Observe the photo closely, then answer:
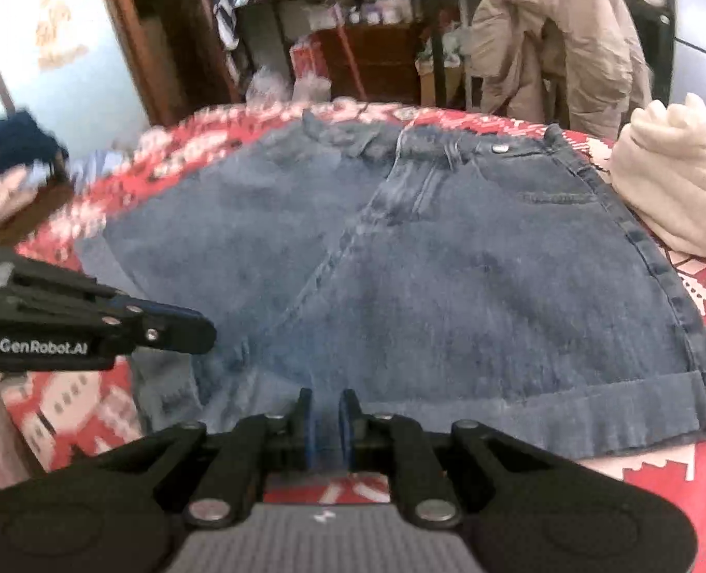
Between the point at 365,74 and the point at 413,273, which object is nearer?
the point at 413,273

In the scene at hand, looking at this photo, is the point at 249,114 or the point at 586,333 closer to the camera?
the point at 586,333

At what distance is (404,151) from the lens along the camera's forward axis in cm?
35.2

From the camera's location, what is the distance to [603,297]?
0.202m

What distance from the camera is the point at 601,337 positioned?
7.21 inches

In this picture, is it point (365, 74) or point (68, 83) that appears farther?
point (365, 74)

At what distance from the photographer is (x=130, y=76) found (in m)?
1.430

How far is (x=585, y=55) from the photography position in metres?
0.690

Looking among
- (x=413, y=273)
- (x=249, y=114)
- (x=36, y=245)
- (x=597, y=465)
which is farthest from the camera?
(x=249, y=114)

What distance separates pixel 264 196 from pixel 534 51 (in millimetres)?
989

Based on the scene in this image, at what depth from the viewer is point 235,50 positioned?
182.7 cm

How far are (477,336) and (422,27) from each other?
5.841ft

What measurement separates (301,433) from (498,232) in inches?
8.53

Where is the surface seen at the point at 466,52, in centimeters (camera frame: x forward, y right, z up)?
(148.0, 54.0, 107.4)

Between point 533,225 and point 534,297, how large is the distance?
76 mm

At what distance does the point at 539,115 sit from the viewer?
0.993m

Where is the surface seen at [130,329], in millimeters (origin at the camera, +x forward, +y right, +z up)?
(136, -89, -17)

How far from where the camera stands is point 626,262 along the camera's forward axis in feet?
0.721

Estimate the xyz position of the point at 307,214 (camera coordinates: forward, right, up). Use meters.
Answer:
(0.299, -0.035, 0.057)

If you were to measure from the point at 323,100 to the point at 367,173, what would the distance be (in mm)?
1741

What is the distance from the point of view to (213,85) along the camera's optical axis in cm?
212.5

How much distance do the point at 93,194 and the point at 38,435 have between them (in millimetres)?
397

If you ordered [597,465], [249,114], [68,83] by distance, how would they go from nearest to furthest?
[597,465] → [249,114] → [68,83]
